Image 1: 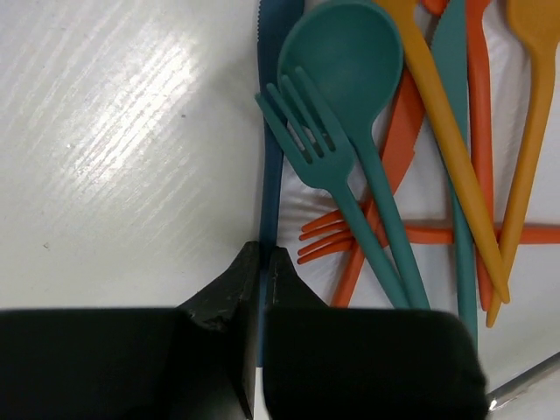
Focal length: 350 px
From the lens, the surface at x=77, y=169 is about 13 cm away.
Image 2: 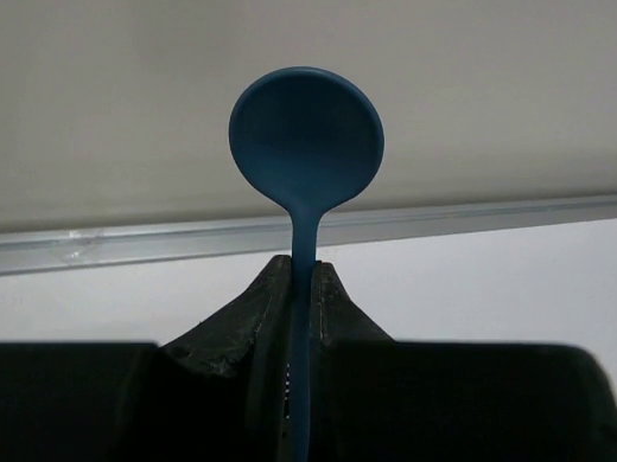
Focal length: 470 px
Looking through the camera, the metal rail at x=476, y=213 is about 52 cm away.
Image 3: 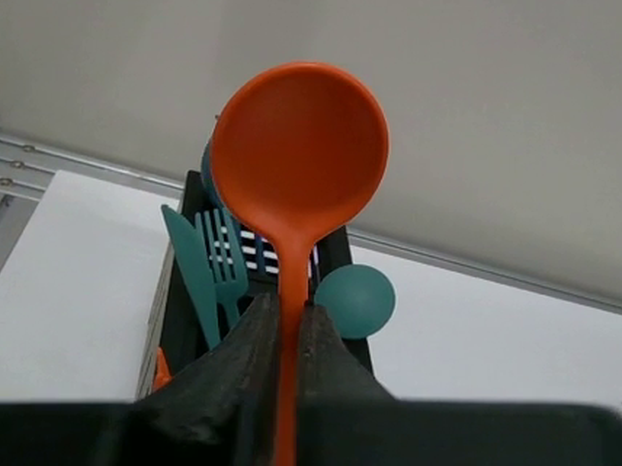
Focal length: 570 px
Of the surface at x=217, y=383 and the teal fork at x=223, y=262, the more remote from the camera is the teal fork at x=223, y=262.
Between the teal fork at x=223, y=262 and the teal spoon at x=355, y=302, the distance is 7 cm.
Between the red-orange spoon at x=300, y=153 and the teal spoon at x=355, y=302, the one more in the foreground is the red-orange spoon.
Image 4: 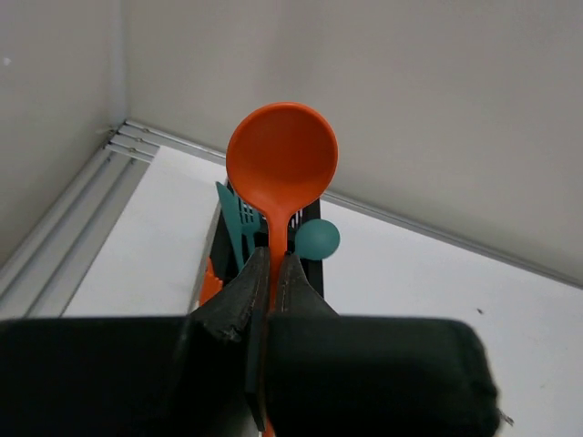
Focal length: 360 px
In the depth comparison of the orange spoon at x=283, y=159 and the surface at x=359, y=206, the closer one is the orange spoon at x=283, y=159.
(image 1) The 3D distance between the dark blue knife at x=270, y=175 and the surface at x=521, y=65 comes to 10 cm.
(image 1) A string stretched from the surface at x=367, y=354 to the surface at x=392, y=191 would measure 12 cm.
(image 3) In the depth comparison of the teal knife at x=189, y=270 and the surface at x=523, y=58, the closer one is the teal knife at x=189, y=270.
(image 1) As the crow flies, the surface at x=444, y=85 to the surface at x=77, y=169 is 14 cm.
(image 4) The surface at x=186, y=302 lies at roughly 41 cm from the camera.
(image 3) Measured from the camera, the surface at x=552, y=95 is 55 cm away.
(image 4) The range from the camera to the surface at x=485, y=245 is 75 cm.
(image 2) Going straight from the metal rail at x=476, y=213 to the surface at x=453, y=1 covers 25 cm.
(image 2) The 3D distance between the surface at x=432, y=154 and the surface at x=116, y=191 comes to 30 cm.
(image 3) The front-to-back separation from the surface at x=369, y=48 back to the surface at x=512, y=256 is 16 cm.
